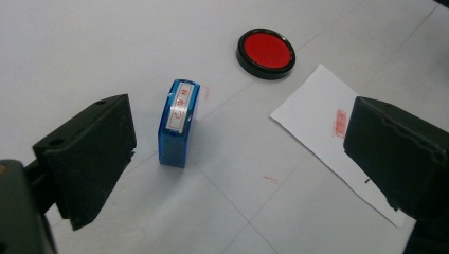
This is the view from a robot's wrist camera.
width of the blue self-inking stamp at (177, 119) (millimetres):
18
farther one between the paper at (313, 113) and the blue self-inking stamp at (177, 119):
paper
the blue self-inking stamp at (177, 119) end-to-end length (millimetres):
67
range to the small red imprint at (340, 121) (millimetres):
246
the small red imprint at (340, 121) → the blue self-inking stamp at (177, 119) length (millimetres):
184
